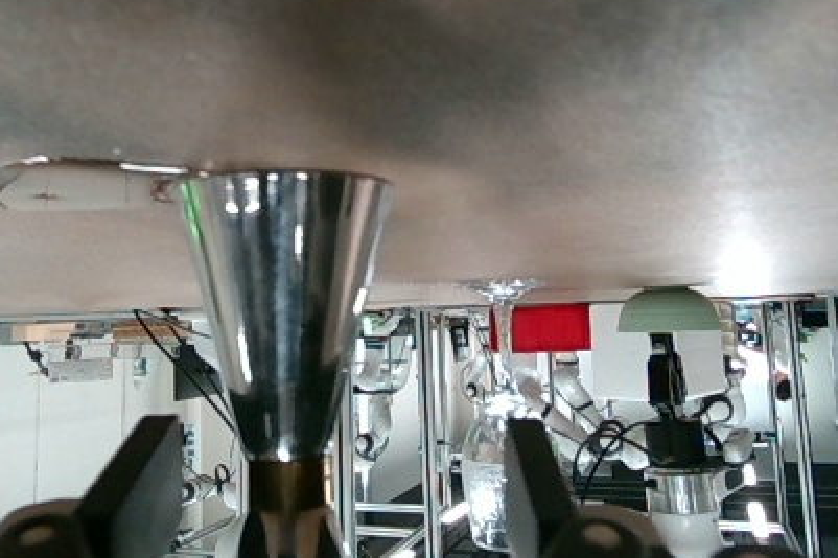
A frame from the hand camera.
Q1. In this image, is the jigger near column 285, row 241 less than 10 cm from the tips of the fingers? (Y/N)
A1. Y.

